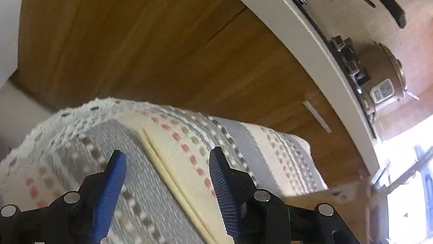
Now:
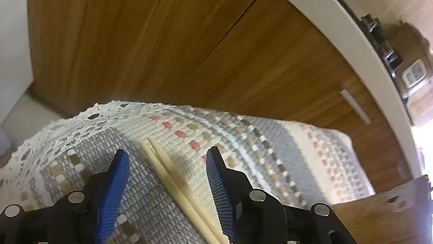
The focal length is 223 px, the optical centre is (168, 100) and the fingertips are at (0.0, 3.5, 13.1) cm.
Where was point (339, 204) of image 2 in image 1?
[294, 197]
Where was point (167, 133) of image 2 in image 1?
[155, 126]
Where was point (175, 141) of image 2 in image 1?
[162, 132]
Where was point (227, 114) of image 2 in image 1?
[201, 114]
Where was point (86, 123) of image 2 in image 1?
[91, 114]
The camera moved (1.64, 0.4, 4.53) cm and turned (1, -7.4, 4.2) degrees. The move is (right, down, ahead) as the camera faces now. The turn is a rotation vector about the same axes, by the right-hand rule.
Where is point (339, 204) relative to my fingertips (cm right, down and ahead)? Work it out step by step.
Same point in image 1: (294, 197)
Lens distortion: too large to triangulate
Depth by eye: about 16.9 cm
Right of the camera: about 18.6 cm
Down from the camera: about 11.4 cm
From the fingertips = (right, down, depth) - fingertips = (18.6, 11.4, 16.9) - (0.0, 3.5, 13.1) = (18.6, 7.9, 3.8) cm
Between the fingers? no
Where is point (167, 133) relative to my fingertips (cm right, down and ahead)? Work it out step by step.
Same point in image 1: (155, 126)
Lens distortion: small
With the camera's turn undone = (155, 126) rotated by (-1, 7.4, -4.2) degrees = (186, 130)
Parallax in x = 186 - 167 = 19 px
Pixels from centre = 186 - 168 = 18 px
Depth = (focal length * move right - pixels from centre * move ahead) / parallax = (223 * 1.64 - 18 * 4.53) / 19 = (365.72 - 81.54) / 19 = 284.18 / 19 = 15.0 cm
Right of the camera = (x - centre x) * depth / focal length = (167 - 168) * 15.0 / 223 = -0.1 cm
Down from the camera = (y - centre y) * depth / focal length = (133 - 100) * 15.0 / 223 = 2.2 cm
From the fingertips = (right, down, depth) - fingertips = (-0.1, 2.2, 15.0) - (0.0, 3.5, 13.1) = (-0.1, -1.3, 1.9) cm
Between the fingers? no
